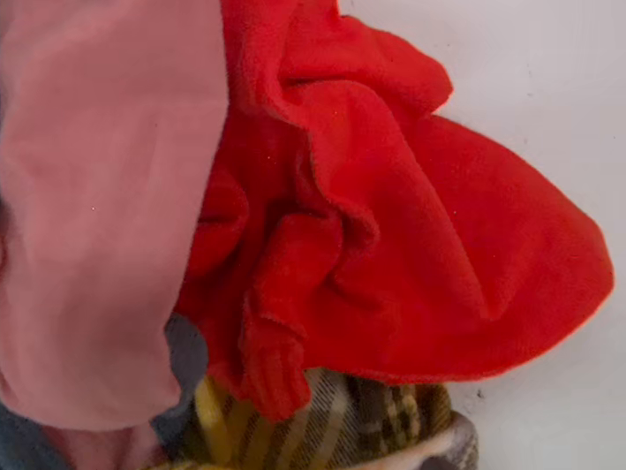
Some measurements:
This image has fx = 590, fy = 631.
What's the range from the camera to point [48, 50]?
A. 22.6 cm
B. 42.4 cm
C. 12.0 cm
C.
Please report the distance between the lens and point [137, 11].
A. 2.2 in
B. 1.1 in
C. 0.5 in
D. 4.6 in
D.
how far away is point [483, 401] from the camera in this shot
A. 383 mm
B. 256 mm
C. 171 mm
B.
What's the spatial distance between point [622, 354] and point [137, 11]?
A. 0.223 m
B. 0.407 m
A.
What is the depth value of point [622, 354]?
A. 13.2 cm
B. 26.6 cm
B.
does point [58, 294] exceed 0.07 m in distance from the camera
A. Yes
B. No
A.
